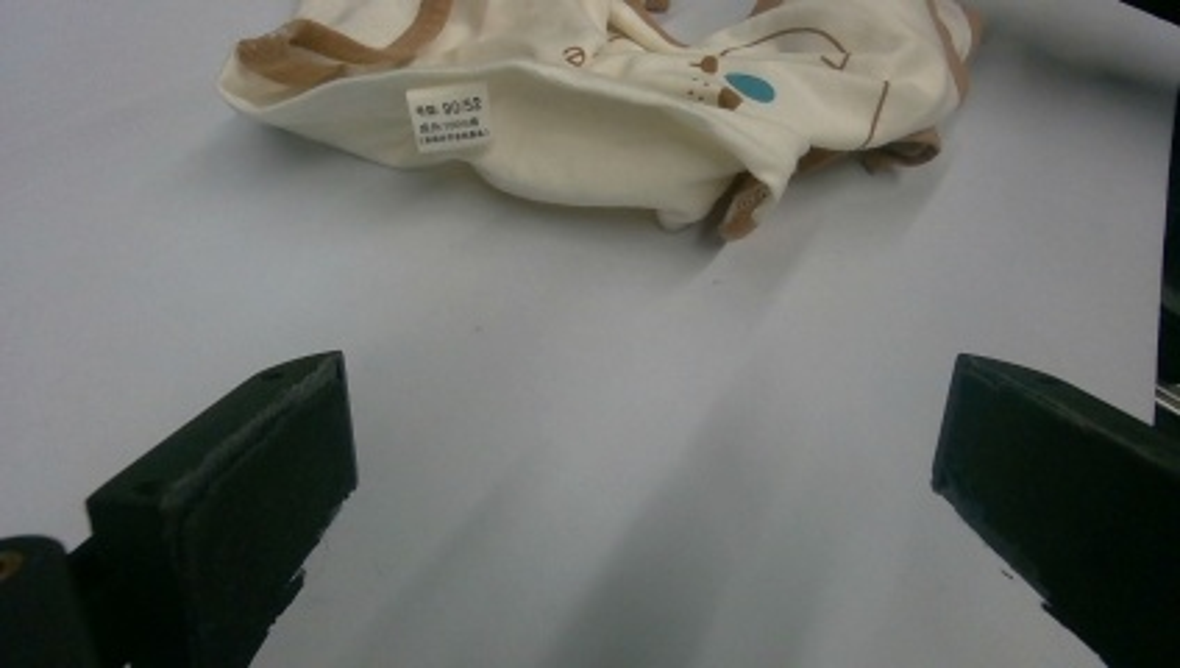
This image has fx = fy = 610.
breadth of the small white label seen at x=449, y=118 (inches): 0.8
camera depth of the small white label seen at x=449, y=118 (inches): 6.5
